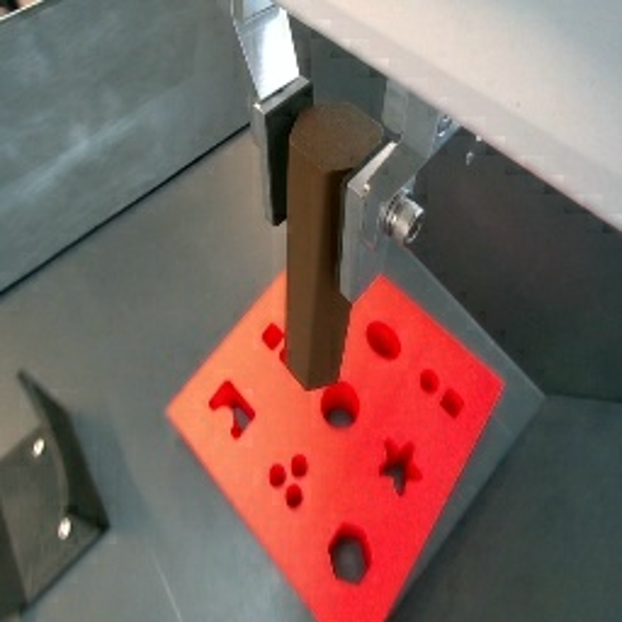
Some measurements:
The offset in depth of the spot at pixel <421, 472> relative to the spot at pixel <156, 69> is -0.207 m.
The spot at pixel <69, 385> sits 0.427 m from the camera.
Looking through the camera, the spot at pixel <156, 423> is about 0.406 m away.
